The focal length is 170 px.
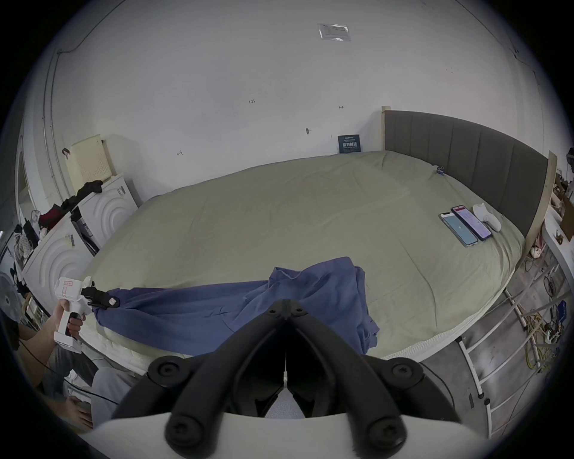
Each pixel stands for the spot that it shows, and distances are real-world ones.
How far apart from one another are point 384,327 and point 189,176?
1.487m

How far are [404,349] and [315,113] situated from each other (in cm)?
130.0

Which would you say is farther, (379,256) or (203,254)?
(203,254)

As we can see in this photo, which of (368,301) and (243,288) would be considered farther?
(243,288)

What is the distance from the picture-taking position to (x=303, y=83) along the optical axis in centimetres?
87.3

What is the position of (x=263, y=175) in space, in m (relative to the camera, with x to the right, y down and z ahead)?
(-0.129, -0.302, 0.904)

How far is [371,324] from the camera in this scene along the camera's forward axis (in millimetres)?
210

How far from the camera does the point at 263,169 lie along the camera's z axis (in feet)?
3.269

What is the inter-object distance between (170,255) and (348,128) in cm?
132.9

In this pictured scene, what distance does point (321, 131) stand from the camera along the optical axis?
1082 mm

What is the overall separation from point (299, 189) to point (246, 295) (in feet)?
1.558

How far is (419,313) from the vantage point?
21.3 cm

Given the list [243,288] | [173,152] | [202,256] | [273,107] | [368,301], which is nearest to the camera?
[368,301]

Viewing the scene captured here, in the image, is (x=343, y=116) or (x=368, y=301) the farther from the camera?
(x=343, y=116)

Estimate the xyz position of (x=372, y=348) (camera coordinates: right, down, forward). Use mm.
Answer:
(129, 179, 194)

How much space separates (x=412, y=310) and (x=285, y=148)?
1199 mm

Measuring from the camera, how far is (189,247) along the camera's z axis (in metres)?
0.475

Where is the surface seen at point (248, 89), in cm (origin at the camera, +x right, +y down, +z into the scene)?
(-26.3, -94.7, 87.4)

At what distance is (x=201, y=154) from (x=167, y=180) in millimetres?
401

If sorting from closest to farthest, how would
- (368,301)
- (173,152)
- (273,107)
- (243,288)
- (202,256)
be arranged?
(368,301) < (243,288) < (202,256) < (273,107) < (173,152)

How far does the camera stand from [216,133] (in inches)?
40.47

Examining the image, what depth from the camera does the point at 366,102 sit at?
0.942 m

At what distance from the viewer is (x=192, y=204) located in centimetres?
76.1
